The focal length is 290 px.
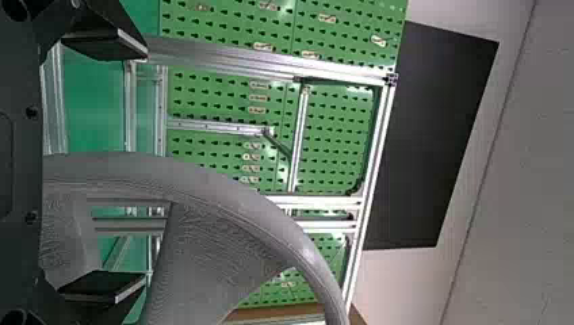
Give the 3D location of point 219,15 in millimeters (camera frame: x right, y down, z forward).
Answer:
(-247, -556, 1086)

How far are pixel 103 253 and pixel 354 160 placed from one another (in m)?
1.089

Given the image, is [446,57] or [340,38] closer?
[340,38]

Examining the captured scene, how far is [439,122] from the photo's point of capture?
1559mm

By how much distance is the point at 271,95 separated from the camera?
3.971ft

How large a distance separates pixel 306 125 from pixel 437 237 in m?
1.185

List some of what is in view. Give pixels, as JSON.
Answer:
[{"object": "wheel", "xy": [203, 186]}]

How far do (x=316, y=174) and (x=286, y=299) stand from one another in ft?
2.254

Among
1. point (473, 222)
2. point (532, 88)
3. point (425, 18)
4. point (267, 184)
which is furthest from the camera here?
point (473, 222)

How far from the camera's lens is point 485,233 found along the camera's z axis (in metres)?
1.821

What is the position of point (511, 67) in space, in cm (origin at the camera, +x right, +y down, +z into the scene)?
(126.9, -55.0, 163.4)

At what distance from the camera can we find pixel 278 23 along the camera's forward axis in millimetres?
1145

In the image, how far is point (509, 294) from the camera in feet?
5.551

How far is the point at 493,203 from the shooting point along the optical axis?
177.6cm

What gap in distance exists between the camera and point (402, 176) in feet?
5.230

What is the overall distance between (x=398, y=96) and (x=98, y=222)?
1.397 meters

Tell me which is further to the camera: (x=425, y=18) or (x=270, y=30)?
(x=425, y=18)

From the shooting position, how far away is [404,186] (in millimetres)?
1618
